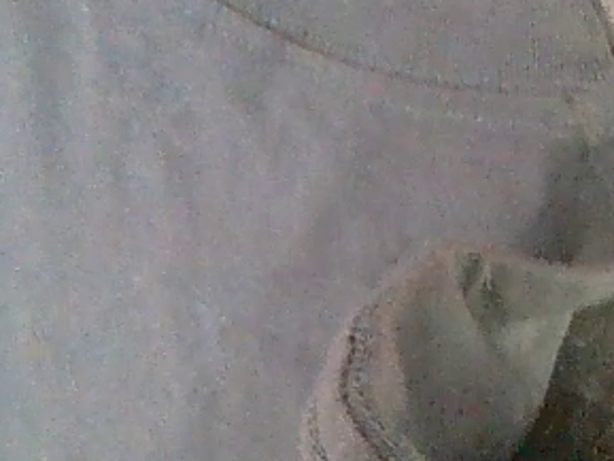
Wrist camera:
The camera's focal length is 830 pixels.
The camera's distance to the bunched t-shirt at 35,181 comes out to 24.5 centimetres.
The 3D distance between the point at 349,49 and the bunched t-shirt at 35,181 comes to 10.8 centimetres.
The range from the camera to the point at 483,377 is 15.3 centimetres.
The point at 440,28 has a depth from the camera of 17.1 centimetres.
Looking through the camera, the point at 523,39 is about 16.2 centimetres away.
